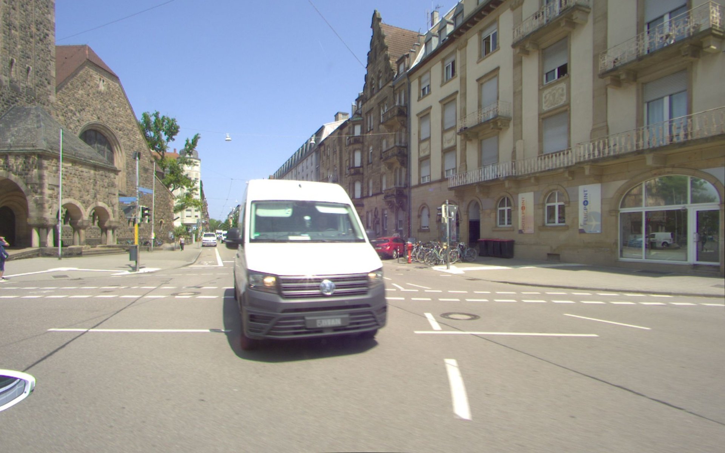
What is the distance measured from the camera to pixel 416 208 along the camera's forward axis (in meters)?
32.3

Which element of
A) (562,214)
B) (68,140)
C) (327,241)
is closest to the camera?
(327,241)

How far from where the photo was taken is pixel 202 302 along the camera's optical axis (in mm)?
8891

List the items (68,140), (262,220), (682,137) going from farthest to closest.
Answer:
(68,140) > (682,137) > (262,220)

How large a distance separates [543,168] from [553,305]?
12.5 m

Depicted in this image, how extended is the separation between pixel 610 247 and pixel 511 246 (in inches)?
220

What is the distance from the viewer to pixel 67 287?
11934 millimetres

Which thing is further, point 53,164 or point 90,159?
point 90,159

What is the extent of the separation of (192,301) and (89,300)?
8.25ft

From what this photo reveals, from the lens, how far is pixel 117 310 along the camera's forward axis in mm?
7926

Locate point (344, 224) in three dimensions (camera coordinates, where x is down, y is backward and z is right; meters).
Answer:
(-0.17, -7.07, -0.35)

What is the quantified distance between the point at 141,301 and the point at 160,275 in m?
8.13

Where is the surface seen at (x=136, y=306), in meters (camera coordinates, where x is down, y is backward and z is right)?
(1.59, -8.43, -5.14)

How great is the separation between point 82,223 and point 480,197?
2881 cm

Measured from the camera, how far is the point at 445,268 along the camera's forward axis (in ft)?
61.8

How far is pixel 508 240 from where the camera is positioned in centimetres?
2216

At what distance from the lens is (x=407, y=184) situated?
3384 centimetres

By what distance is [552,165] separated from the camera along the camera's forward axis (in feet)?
63.0

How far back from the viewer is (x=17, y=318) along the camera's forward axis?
274 inches

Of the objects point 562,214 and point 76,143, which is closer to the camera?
point 562,214

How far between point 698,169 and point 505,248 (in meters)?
9.46

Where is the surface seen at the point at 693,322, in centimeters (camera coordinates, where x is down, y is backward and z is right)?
(163, -710, 632)

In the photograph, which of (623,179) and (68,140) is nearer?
(623,179)
